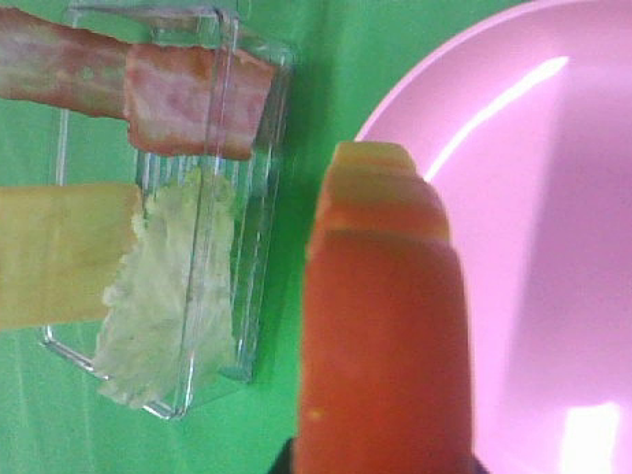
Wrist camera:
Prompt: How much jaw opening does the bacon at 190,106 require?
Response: The width across the bacon at 190,106 works out to 41 mm.

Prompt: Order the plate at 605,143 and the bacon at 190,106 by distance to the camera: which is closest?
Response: From the camera's viewpoint, the closer of the plate at 605,143 and the bacon at 190,106 is the plate.

